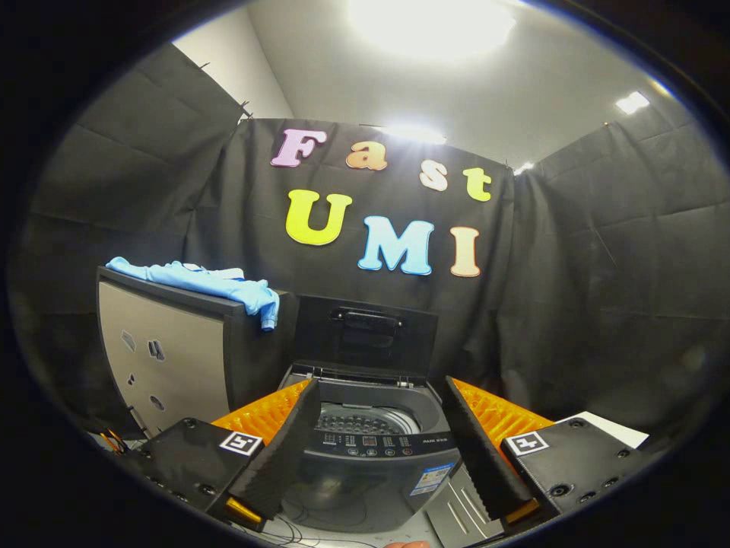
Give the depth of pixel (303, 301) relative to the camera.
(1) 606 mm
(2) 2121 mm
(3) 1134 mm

(1)

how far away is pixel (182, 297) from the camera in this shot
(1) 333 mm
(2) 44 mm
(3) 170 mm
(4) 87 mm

(1)

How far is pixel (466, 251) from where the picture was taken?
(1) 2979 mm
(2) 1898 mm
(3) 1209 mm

(3)

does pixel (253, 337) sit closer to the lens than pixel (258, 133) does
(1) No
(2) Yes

(2)

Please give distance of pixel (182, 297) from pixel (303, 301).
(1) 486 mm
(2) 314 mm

(2)

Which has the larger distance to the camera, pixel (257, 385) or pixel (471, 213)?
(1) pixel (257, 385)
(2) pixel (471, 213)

(2)

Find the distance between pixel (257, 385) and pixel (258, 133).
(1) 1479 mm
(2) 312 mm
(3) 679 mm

(1)

